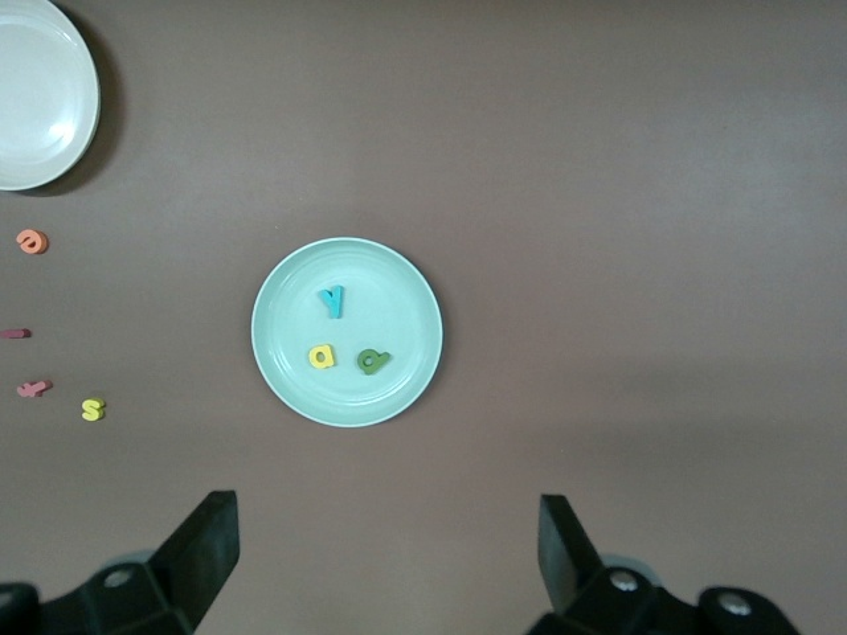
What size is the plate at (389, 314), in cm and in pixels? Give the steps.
True span ≈ 19.9 cm
Edges: (279, 264), (414, 400)
Span in the image = √((414 - 279)² + (400 - 264)²) = 192 px
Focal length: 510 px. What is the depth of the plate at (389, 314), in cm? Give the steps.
Distance = focal length · true span / span in the image = 510 · 19.9 / 192 = 52.9 cm
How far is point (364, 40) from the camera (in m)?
0.516
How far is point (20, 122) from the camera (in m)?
0.531
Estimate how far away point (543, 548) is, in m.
0.141
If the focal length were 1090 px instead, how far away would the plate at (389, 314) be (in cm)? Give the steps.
Distance = focal length · true span / span in the image = 1090 · 19.9 / 192 = 113.0 cm
